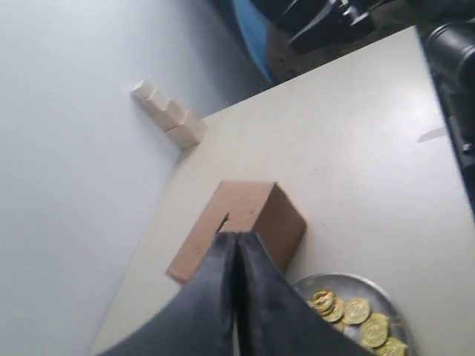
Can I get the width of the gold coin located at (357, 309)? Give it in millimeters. 32 mm
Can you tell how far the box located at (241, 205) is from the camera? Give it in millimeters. 574 mm
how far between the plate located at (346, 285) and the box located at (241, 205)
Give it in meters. 0.189 m
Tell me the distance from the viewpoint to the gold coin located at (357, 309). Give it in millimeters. 456 mm
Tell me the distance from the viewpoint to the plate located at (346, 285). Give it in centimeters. 48.3 cm
